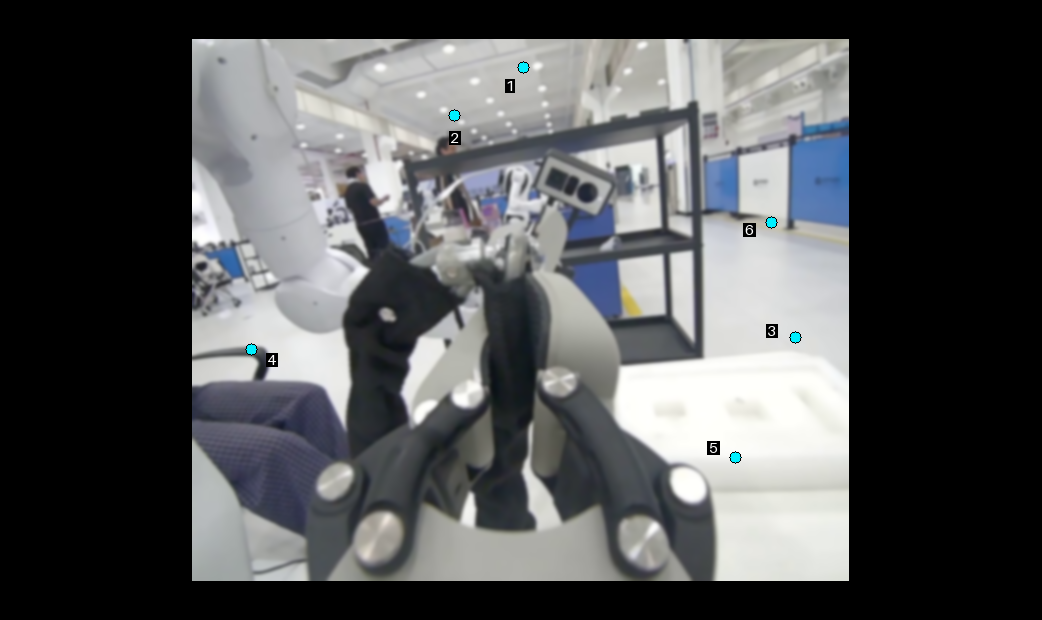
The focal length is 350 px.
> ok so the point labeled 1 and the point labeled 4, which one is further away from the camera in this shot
the point labeled 1
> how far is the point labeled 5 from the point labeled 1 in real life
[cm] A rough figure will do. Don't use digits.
seven hundred fourteen centimetres
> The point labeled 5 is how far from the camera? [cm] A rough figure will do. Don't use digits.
thirty-six centimetres
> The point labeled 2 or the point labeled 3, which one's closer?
the point labeled 3
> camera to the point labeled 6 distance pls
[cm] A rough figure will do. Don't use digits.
four hundred fifteen centimetres
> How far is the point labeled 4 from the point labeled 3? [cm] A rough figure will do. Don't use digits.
two hundred twenty-two centimetres
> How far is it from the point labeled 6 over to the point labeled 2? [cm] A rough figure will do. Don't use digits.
five hundred forty-five centimetres
